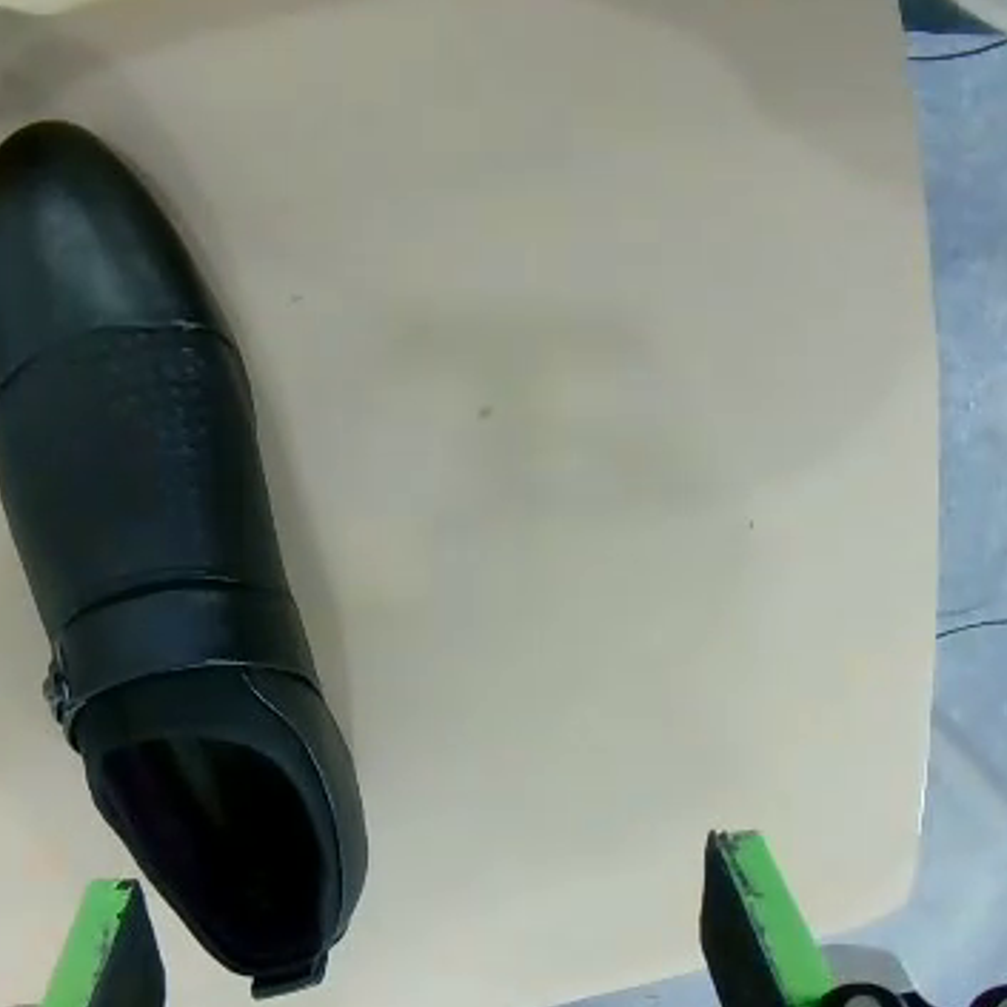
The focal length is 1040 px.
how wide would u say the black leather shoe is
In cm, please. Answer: ~7.4 cm
